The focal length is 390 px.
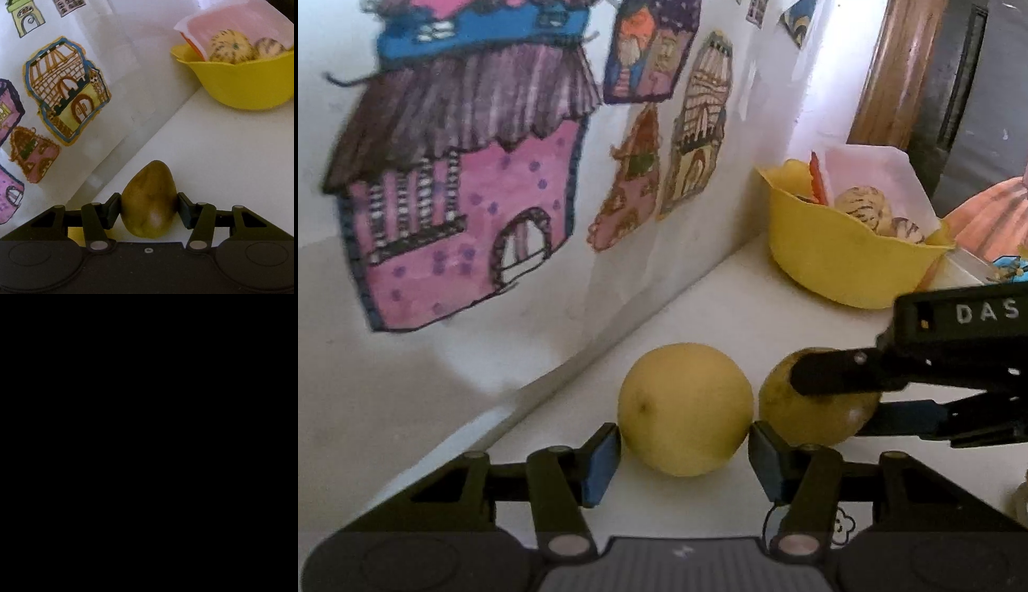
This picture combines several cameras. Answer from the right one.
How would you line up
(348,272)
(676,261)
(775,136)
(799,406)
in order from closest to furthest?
(348,272) < (799,406) < (676,261) < (775,136)

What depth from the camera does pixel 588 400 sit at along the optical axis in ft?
0.611

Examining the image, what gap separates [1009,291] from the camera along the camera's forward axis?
8.0 centimetres

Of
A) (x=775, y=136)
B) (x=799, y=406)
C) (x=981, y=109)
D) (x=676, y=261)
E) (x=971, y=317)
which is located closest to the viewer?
(x=971, y=317)

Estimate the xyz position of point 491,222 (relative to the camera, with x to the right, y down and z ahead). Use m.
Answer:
(-0.047, -0.021, 0.099)

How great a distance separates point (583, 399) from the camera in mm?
186

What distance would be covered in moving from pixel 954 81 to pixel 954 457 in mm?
633

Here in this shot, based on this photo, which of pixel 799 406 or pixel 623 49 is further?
pixel 799 406

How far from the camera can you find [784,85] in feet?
1.082

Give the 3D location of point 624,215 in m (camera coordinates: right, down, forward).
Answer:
(-0.015, -0.032, 0.153)

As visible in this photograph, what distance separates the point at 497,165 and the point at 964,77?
0.749 metres

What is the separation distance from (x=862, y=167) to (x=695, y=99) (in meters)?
0.224

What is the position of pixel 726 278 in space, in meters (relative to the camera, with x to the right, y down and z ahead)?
(0.056, -0.016, 0.345)

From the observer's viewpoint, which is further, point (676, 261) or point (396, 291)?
point (676, 261)

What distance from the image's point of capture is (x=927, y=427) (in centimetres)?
15.5

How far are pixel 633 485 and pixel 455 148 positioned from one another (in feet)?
0.459

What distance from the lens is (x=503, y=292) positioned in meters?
0.113

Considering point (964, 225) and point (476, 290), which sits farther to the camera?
point (964, 225)

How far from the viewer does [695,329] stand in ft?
0.866

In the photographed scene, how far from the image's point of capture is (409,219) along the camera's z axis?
0.252ft

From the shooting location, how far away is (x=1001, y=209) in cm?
49.0

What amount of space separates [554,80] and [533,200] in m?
0.036

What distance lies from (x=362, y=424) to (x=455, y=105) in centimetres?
8.3
